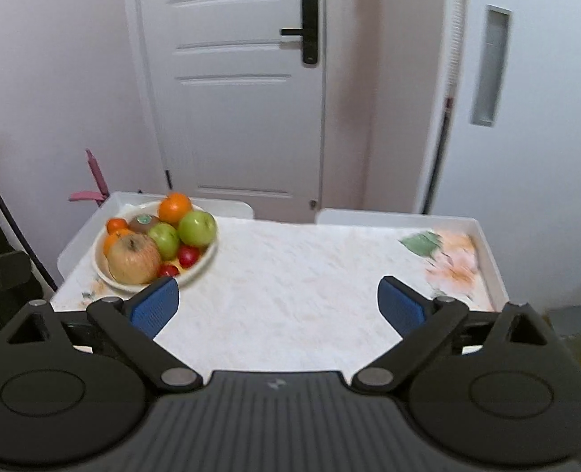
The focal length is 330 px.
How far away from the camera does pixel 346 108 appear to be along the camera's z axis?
4.062 feet

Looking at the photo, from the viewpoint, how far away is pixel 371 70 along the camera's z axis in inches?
44.04

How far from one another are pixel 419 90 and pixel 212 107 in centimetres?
99.4

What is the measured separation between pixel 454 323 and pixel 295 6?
124.5 centimetres

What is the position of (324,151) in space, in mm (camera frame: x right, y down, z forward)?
(146, -357, 1378)

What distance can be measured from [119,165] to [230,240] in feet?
3.234

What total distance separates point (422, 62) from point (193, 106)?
107.2 cm

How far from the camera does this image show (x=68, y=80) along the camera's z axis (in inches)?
32.69

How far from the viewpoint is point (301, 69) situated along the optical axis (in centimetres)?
115.6

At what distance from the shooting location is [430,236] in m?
0.509

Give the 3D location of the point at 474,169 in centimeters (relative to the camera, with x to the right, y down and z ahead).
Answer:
(32.4, -10.8, 51.7)

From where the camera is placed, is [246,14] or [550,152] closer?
[550,152]

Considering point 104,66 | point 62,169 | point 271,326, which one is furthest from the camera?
point 104,66

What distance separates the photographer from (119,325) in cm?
7.5

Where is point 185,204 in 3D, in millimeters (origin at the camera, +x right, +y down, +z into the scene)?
(-162, -47, 496)

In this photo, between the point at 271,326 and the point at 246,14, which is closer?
the point at 271,326

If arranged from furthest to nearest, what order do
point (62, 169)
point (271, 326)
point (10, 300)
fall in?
point (62, 169)
point (10, 300)
point (271, 326)

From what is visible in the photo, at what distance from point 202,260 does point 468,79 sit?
1.559 feet

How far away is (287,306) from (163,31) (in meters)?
1.230

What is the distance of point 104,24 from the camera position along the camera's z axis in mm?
915

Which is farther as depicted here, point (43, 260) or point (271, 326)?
point (43, 260)

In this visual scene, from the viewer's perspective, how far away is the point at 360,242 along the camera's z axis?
516mm

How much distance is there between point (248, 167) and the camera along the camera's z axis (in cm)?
148.2
